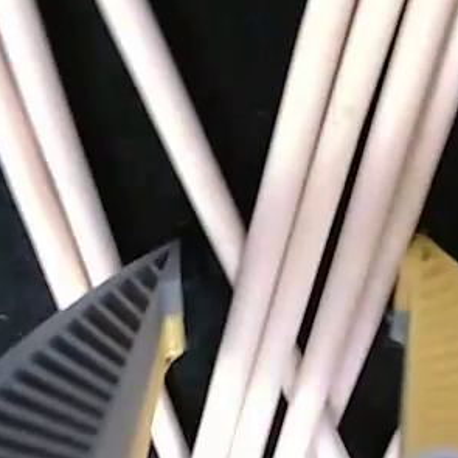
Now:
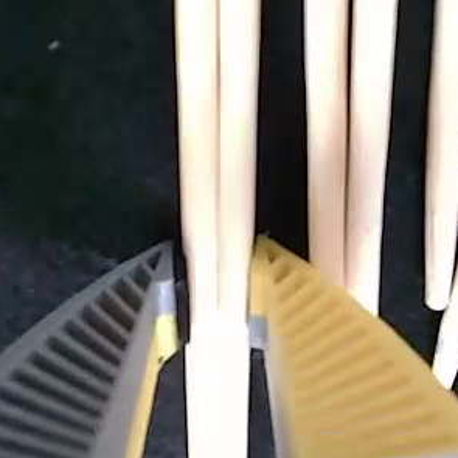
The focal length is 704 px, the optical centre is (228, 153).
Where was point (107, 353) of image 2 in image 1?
on the gripper
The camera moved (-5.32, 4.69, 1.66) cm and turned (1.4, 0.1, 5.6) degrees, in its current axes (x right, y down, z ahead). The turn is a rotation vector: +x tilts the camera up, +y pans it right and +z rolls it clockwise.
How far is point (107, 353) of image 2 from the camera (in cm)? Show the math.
Same point in image 1: it moves with the camera, so can't triangulate
Depth by eye ~ 9.8 cm
